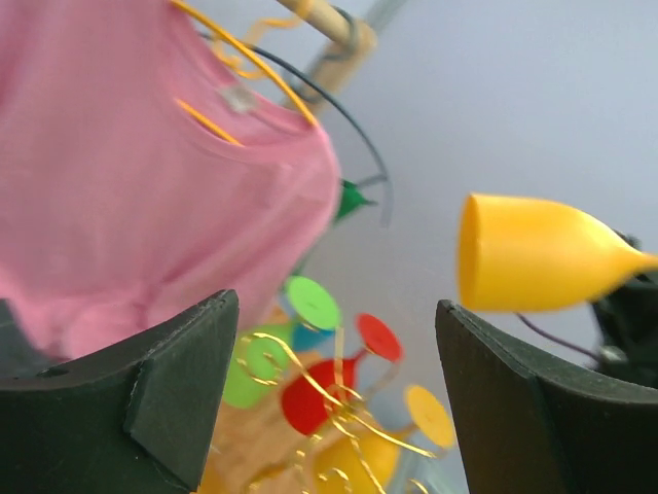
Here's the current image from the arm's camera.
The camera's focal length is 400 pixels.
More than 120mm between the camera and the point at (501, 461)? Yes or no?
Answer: No.
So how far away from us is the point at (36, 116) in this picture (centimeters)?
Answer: 41.6cm.
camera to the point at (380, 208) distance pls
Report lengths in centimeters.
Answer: 89.5cm.
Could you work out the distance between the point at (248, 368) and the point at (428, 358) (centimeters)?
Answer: 55.9cm.
